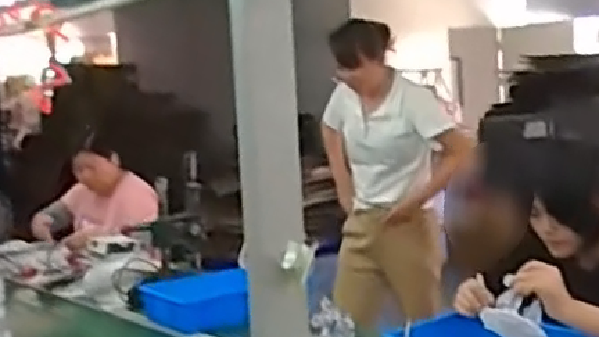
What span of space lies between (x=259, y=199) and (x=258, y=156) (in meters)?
0.065

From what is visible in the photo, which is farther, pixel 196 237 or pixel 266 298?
pixel 196 237

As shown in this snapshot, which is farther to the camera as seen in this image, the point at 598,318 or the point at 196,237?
the point at 196,237

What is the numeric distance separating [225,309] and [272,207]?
3.579ft

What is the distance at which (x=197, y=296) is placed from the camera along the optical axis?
7.369 feet

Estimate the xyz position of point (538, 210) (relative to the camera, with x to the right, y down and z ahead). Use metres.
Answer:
(0.510, 0.088, 1.747)

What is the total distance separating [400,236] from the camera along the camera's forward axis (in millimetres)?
2805

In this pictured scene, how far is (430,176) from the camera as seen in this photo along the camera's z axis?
2.845 m

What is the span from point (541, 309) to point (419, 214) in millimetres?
1225

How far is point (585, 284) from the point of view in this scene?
5.696 feet

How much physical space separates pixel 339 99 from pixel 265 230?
177.3cm

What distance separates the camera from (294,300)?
1233 mm

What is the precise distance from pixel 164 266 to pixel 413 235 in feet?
2.739

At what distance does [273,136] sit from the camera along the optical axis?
1212 millimetres

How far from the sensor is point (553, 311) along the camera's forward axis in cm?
154.6

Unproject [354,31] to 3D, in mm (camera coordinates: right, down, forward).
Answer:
(184, -460, 2757)

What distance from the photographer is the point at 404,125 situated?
2867 millimetres

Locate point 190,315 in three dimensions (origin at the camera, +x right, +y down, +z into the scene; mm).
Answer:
(-289, 393, 2257)

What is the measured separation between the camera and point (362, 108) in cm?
289.5

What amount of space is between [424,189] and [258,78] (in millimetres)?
1718

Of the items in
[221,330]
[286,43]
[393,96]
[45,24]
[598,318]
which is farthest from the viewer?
[393,96]

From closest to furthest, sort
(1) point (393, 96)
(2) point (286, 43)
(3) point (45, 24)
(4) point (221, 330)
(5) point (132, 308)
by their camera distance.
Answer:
(2) point (286, 43) → (3) point (45, 24) → (4) point (221, 330) → (5) point (132, 308) → (1) point (393, 96)

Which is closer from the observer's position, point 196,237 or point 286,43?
point 286,43
